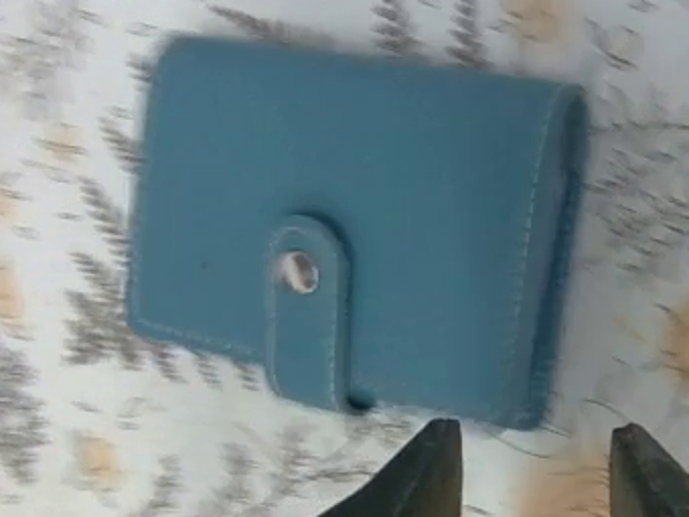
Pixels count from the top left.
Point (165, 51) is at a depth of 9 in.
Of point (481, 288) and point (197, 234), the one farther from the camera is point (197, 234).
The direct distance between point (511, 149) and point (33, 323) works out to 7 in.
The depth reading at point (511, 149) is 7 in.
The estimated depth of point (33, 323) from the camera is 11 in.
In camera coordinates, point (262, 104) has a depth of 8 in.
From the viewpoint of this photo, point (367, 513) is 4 in away.
